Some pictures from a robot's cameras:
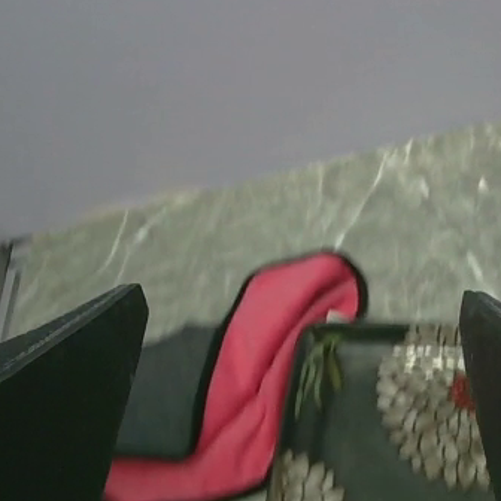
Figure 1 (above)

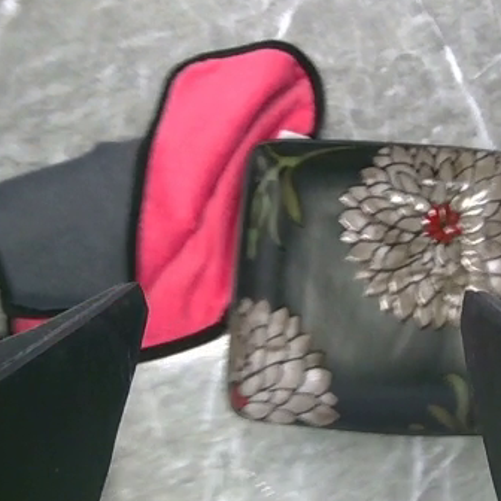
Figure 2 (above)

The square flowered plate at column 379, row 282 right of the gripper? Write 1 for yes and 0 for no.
1
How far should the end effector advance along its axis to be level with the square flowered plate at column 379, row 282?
~15.0 cm
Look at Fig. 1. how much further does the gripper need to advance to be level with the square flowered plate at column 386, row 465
~6.2 cm
